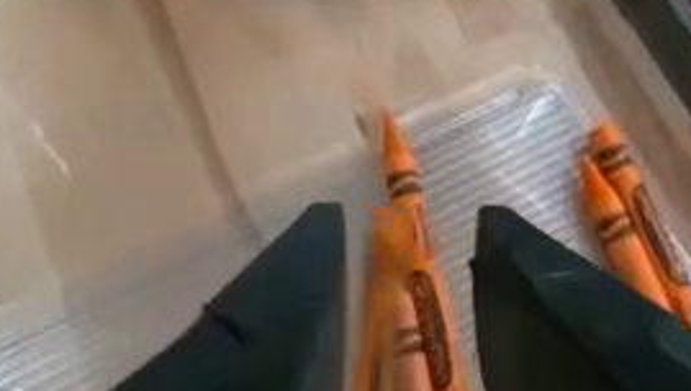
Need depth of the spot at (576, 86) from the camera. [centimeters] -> 24.8cm.
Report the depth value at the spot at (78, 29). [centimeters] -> 23.4cm.
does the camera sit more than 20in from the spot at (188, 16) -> No.
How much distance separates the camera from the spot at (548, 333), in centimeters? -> 8.0cm.
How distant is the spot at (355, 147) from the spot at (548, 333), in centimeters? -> 15.5cm.
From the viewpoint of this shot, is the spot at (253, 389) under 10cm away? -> Yes.
